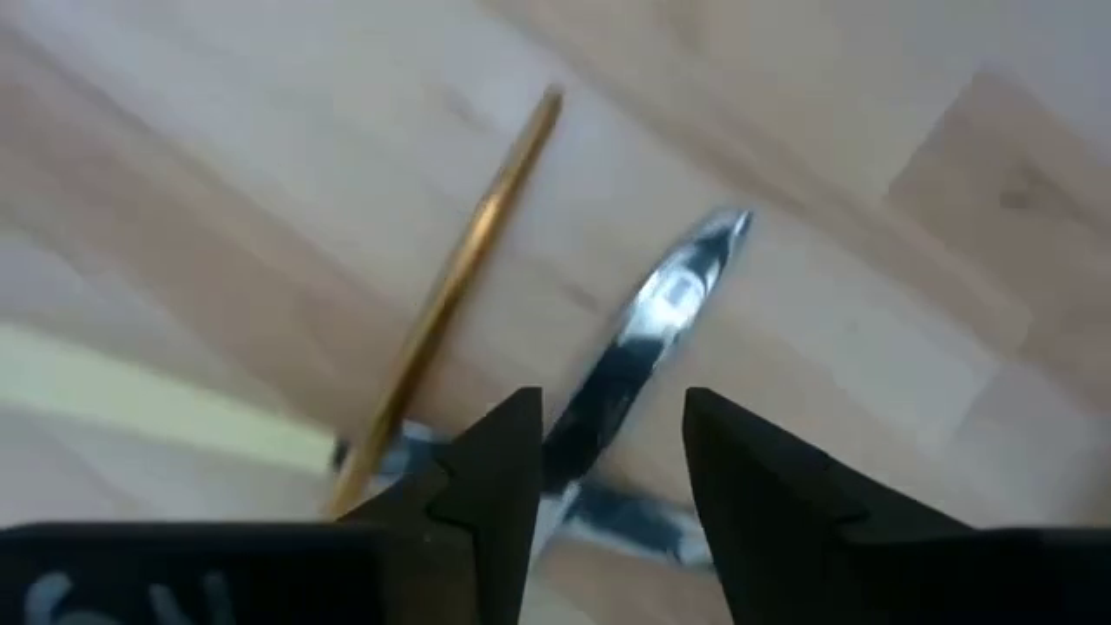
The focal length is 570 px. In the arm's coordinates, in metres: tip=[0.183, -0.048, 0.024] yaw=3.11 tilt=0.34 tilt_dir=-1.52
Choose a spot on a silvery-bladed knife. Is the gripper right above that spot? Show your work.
Silvery-bladed knife: pixel (646, 330)
Spot straight below the gripper: (611, 383)
Offset right in the image ≈ 0.010 m
Offset up in the image ≈ 0.013 m
Image right, in the arm's axes = (cos(yaw), sin(yaw)) = (cos(3.11), sin(3.11)) = (-1.000, 0.032)
Image up, in the arm's axes = (-sin(yaw), cos(yaw)) = (-0.032, -1.000)
Move = offset right · image right + offset up · image up = 0.010 · (-1.000, 0.032) + 0.013 · (-0.032, -1.000) = (-0.010, -0.013) m
New position = tip + move = (0.183, -0.048) + (-0.010, -0.013) = (0.173, -0.061) m
Distance to move = √((-0.010)² + (-0.013)²) = 0.016 m
Lined up (within 0.02 m)? 0.016 < 0.02, so yes
